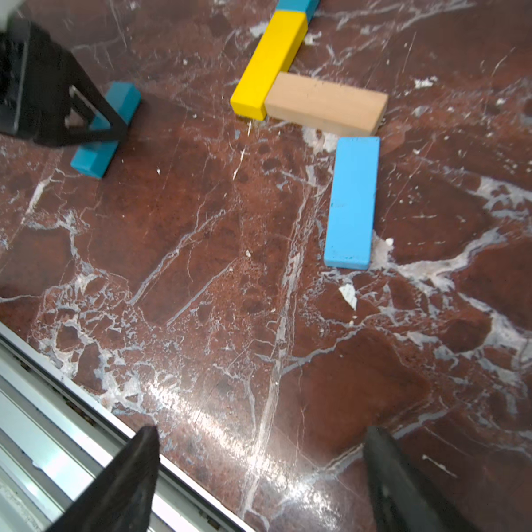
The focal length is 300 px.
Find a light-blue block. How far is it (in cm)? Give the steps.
Position in the image: (356, 165)
Opposite edges: (346, 268), (357, 137)
Size in the image = sqrt((357 - 346)^2 + (268 - 137)^2) = 131 px
True size ≈ 9.0 cm
Distance = focal length * true size / size in the image = 300 * 9.0 / 131 = 20.6 cm
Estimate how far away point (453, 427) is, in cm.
16.8
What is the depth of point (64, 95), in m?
0.220
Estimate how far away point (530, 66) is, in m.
0.207
